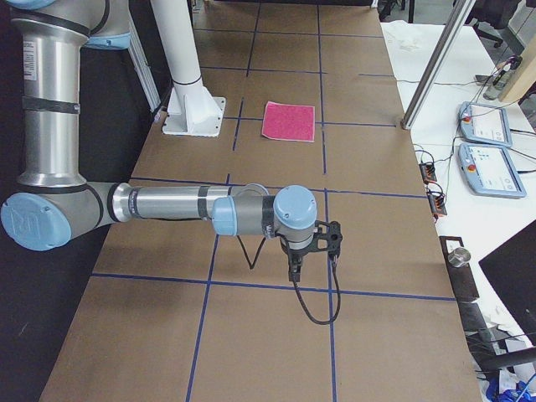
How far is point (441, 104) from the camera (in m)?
1.706
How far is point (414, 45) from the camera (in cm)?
203.7
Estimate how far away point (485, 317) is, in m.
1.036
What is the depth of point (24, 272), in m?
0.857
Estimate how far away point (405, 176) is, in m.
1.277
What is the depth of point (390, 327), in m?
0.942
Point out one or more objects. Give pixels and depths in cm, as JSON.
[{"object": "metal cylinder weight", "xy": [458, 257], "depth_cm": 108.1}, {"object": "black monitor", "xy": [510, 269], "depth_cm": 88.5}, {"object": "aluminium frame post", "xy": [457, 12], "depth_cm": 102.5}]
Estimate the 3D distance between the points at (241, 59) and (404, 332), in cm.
155.7
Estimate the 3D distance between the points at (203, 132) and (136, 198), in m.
0.755
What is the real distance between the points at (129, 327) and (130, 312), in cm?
4.2
